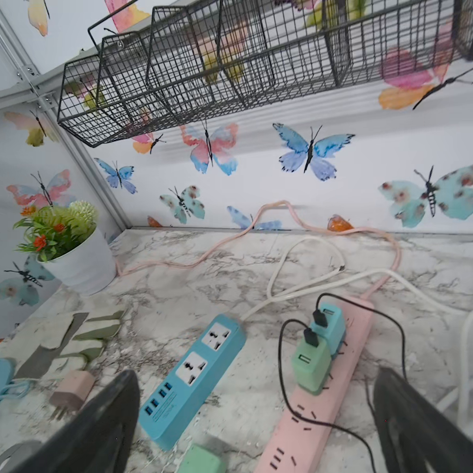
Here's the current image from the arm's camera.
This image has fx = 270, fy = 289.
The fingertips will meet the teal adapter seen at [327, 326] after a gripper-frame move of 8.3cm to the right, 12.2cm down and 15.4cm forward.
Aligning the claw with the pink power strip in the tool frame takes 4.4cm to the right and 19.5cm down.
